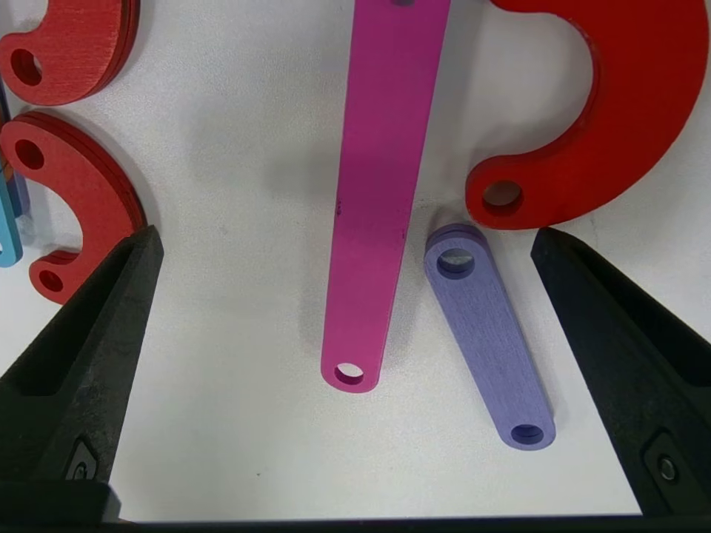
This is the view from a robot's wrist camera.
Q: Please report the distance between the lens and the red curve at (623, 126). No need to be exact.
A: 4 inches.
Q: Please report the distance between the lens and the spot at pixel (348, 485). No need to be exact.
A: 8 inches.
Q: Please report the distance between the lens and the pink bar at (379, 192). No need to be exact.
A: 5 inches.
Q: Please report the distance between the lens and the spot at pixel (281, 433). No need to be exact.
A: 8 inches.
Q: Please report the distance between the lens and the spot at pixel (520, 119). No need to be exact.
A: 5 inches.
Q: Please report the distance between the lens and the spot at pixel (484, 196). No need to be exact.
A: 5 inches.
